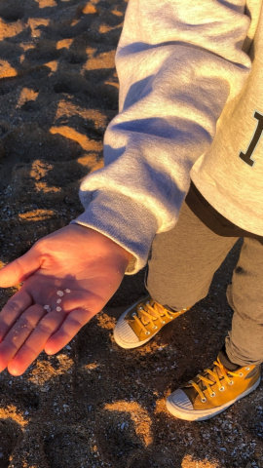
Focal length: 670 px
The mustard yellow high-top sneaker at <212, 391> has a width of 0.10 m.
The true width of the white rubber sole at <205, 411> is 0.09 m.
